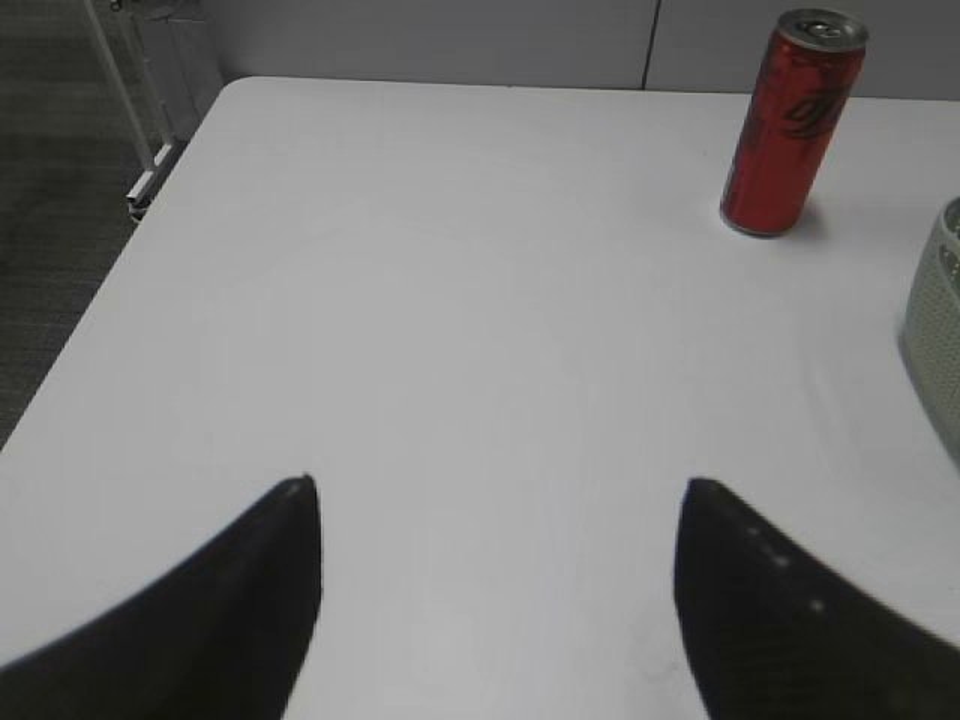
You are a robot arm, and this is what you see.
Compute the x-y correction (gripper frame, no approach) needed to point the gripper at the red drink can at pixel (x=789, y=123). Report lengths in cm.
18.9cm right, then 3.6cm up
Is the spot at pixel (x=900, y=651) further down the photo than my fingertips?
yes
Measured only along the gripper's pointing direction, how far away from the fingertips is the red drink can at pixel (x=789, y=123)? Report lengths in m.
0.389m
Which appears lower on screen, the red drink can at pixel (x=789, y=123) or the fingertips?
the fingertips
